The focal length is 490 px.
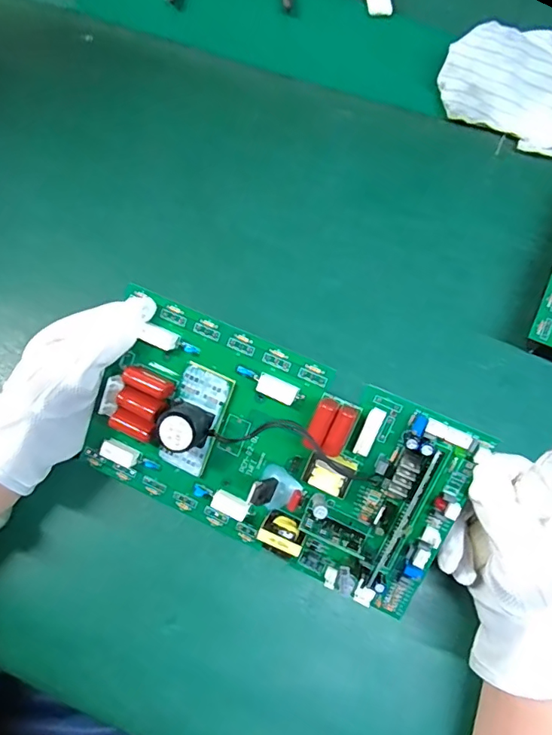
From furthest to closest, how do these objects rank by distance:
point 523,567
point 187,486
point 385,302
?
1. point 385,302
2. point 187,486
3. point 523,567

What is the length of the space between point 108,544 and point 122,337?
15.4cm

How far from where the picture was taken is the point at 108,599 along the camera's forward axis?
0.324m

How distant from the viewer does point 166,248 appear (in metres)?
0.394

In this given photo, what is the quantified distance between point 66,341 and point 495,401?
11.69 inches

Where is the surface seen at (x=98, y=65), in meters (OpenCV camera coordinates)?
(-0.152, -0.254, 0.429)

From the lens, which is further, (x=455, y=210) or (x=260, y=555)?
(x=455, y=210)

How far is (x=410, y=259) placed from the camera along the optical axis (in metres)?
0.392

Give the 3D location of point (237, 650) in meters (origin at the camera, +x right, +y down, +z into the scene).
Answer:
(-0.026, 0.192, 0.315)

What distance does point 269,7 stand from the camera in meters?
0.456

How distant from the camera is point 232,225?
1.314 feet

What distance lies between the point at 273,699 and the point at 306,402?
7.96 inches

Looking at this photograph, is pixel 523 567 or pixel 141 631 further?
pixel 141 631

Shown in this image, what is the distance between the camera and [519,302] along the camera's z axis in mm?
383

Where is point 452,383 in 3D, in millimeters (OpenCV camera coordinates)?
(130, 14, 363)

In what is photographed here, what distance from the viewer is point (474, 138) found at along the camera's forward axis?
1.390 ft

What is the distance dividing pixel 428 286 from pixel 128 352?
233 mm

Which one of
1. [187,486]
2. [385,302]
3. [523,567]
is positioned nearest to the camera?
[523,567]

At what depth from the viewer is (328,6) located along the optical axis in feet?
1.504

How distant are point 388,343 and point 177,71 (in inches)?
11.59

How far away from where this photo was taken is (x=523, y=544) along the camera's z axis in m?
0.259

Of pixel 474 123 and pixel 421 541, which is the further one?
pixel 474 123

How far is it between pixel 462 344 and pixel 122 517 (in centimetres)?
28.1
